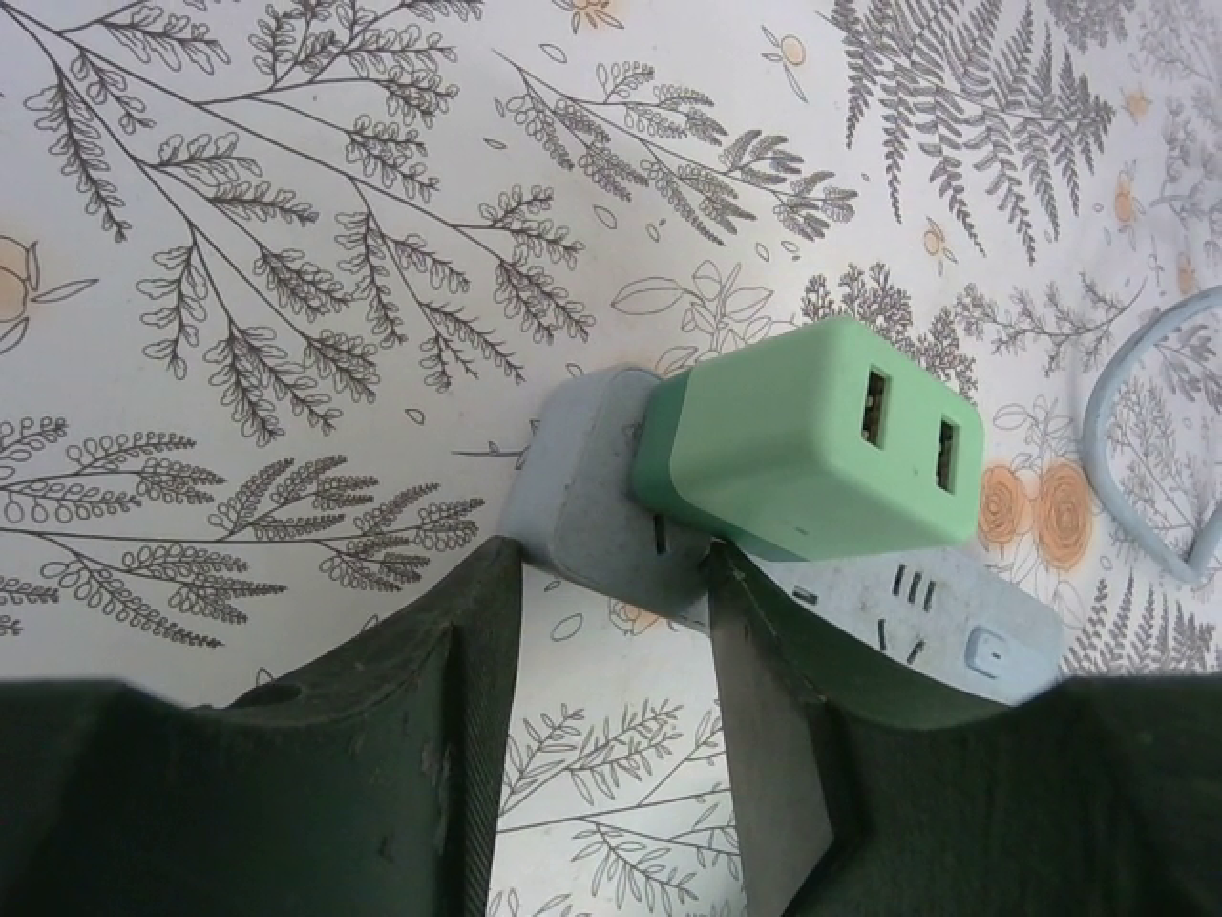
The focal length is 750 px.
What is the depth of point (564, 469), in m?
0.139
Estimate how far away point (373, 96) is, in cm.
14.5
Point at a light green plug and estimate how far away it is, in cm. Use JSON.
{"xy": [808, 444], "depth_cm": 10.3}
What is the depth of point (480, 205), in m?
0.157
